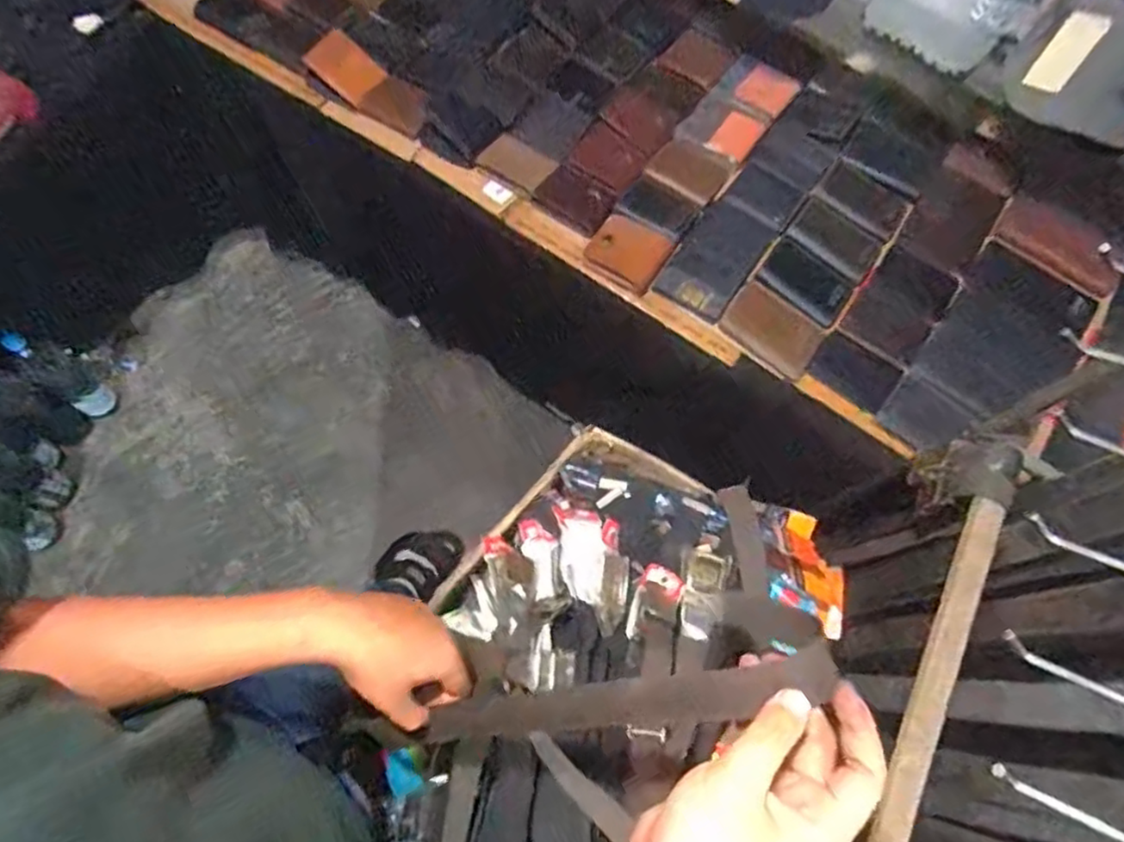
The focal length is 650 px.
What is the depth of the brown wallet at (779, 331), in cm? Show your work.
Opposite edges: (730, 301), (811, 359)
True size ≈ 14.8 cm
Size in the image = √((811 − 730)² + (359 − 301)²) = 100 px
Distance from the camera = focal length × true size / size in the image = 650 × 14.8 / 100 = 96.2 cm
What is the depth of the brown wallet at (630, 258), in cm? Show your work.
Opposite edges: (598, 230), (661, 268)
True size ≈ 11.6 cm
Size in the image = √((661 − 598)² + (268 − 230)²) = 74 px
Distance from the camera = focal length × true size / size in the image = 650 × 11.6 / 74 = 101.9 cm
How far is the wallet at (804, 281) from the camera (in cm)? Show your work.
Opposite edges: (769, 252), (845, 306)
True size ≈ 14.1 cm
Size in the image = √((845 − 769)² + (306 − 252)²) = 93 px
Distance from the camera = focal length × true size / size in the image = 650 × 14.1 / 93 = 98.5 cm
